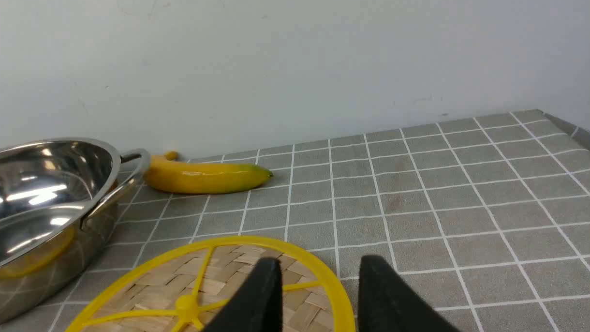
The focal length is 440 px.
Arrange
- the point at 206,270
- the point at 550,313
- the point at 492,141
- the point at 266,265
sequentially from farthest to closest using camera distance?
the point at 492,141 > the point at 206,270 > the point at 550,313 > the point at 266,265

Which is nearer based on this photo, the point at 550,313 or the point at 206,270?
the point at 550,313

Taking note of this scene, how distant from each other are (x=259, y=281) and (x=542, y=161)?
17.63 inches

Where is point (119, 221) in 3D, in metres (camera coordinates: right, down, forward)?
(-0.193, 0.062, 0.487)

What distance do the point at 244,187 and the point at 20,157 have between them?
28.2 cm

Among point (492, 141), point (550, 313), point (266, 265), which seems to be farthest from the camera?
point (492, 141)

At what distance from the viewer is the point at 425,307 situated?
0.087 meters

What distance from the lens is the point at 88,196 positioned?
1.750 feet

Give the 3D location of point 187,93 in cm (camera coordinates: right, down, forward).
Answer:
(-13.6, -9.2, 56.4)

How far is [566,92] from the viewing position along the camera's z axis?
0.552 m

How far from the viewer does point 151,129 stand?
0.593m

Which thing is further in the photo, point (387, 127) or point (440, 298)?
point (387, 127)

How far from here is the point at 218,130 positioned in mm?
592

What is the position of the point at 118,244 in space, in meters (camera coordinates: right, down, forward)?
(-0.180, 0.080, 0.452)

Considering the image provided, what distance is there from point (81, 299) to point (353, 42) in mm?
390

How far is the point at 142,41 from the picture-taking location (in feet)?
1.730

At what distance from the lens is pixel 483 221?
39.1 cm

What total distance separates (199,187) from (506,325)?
0.335 meters

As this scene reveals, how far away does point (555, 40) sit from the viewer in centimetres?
51.6

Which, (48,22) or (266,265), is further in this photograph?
(48,22)

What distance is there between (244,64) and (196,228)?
0.211 metres

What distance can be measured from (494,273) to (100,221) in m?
0.341

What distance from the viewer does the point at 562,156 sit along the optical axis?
0.460m
